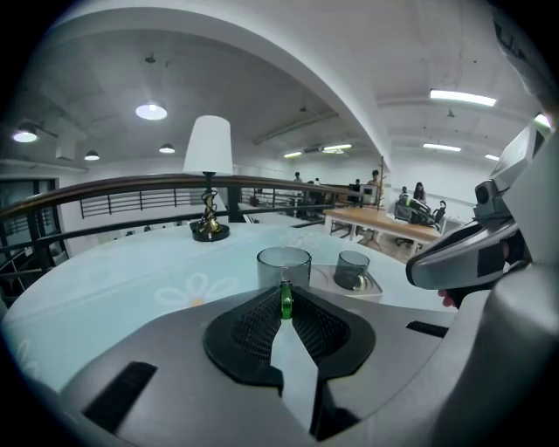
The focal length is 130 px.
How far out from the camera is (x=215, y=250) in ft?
1.062

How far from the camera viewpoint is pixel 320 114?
2.981 meters

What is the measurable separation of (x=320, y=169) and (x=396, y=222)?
5124mm

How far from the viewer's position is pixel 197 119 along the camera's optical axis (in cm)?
28.6

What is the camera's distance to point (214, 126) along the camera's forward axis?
0.301m

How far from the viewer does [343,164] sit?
4904mm

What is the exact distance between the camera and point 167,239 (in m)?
0.340

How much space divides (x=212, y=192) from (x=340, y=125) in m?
4.628

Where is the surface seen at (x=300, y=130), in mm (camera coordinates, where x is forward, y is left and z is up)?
(4015, -586, 3198)

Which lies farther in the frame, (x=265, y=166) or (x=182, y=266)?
(x=265, y=166)

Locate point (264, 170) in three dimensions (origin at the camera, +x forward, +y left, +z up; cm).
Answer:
(558.5, 82.7, 231.2)

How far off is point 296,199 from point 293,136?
105.05 inches

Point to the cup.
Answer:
(284, 265)

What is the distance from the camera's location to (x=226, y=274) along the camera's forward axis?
23.6 cm

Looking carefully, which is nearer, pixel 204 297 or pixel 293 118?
pixel 204 297

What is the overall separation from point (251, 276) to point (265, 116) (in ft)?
14.472

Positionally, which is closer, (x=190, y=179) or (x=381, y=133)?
(x=190, y=179)

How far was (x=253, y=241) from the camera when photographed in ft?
1.336
